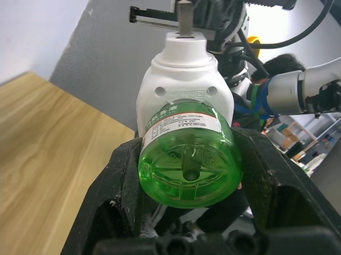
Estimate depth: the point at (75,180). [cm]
31.0 cm
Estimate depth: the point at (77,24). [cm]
61.0 cm
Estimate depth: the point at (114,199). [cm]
6.1 cm
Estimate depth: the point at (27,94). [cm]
39.0 cm
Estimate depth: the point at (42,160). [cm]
30.1 cm
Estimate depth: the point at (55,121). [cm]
38.2 cm
